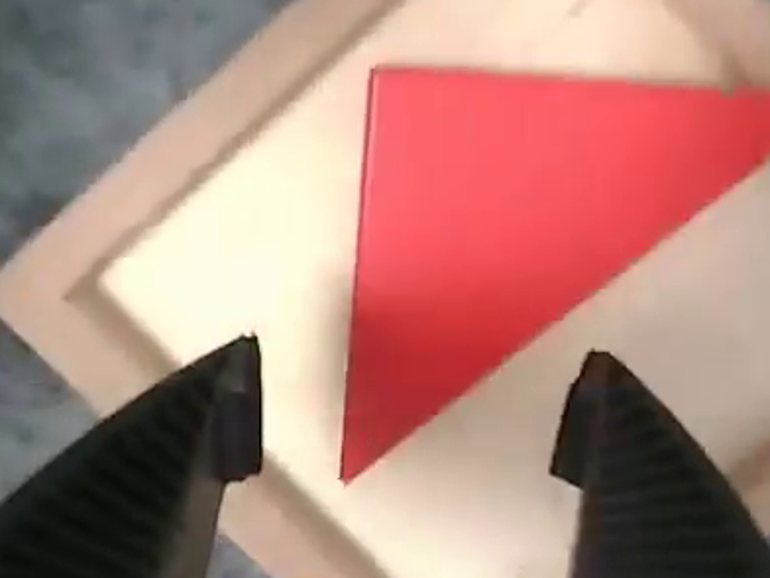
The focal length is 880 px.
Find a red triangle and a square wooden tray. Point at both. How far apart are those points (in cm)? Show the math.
Red triangle: pixel (549, 225), depth ≈ 14.2 cm
Square wooden tray: pixel (272, 75), depth ≈ 13.5 cm
Offset across the image ≈ 5.0 cm
Depth offset = 14.2 - 13.5 = 0.7 cm
Straight-line distance = sqrt(offset across the image^2 + depth offset^2) = sqrt(5.0^2 + 0.7^2) = 5.0 cm
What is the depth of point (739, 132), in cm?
13.9
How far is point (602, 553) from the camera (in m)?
0.086
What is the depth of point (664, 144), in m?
0.139
